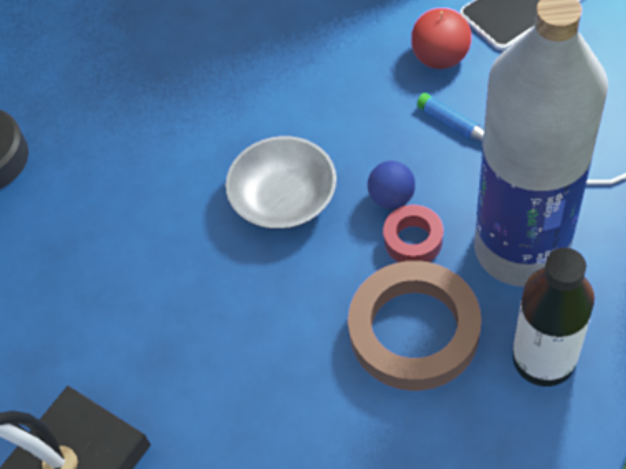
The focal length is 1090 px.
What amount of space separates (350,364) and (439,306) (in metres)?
0.097

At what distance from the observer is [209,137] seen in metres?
1.092

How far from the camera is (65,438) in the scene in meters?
0.904

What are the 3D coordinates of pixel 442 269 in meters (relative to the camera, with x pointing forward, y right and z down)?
(0.963, 0.115, 0.031)

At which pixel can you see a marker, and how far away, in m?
[449,117], 1.063 m

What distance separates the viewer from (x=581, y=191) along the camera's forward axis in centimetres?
87.4

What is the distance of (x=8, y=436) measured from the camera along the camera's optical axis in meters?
0.818

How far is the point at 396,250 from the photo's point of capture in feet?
3.227

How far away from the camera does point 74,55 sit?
1.163 m

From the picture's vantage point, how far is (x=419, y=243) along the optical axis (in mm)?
1007

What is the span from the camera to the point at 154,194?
106.1cm

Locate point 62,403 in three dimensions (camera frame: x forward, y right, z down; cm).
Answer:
(92.1, -21.0, 14.2)
